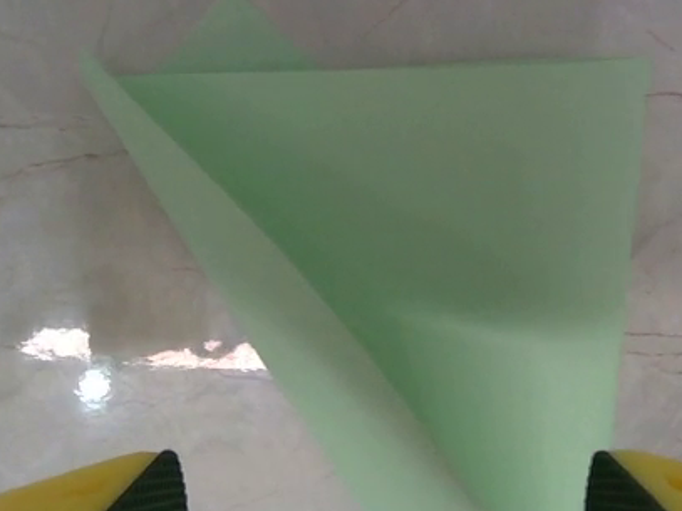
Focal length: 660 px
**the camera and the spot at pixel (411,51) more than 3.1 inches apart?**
yes

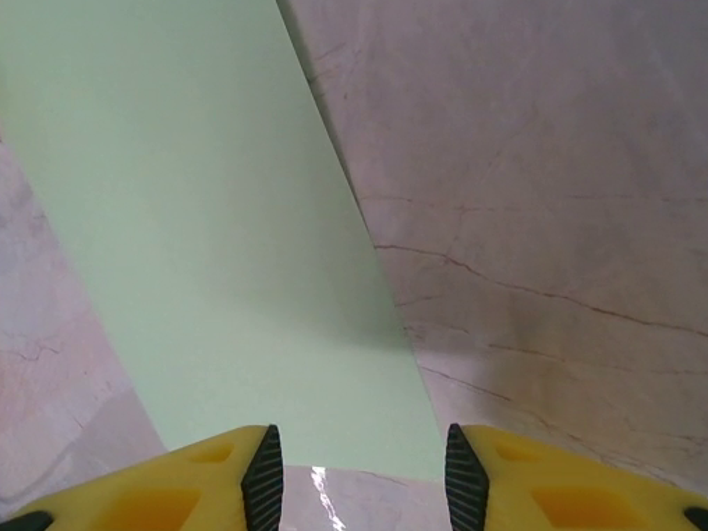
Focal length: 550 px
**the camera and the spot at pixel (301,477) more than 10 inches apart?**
no

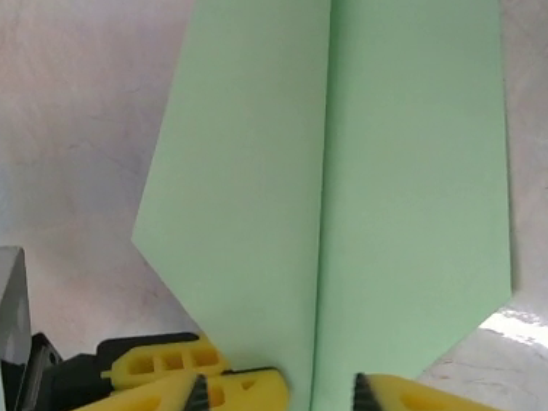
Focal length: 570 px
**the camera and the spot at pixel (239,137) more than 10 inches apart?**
no

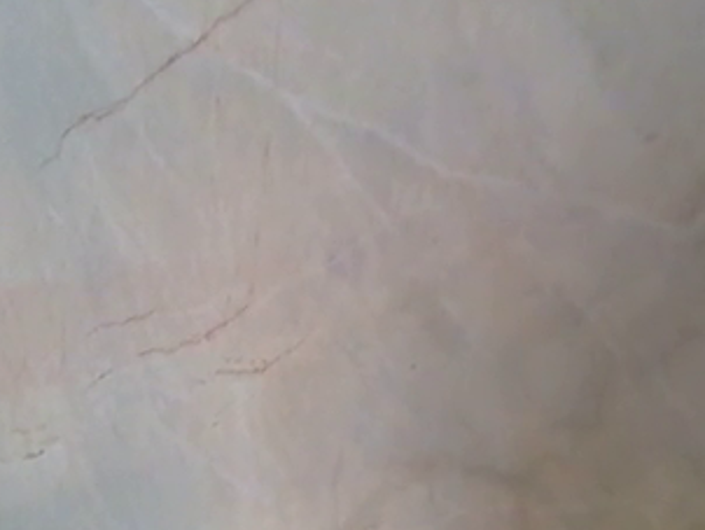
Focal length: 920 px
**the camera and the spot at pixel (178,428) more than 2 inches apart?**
yes

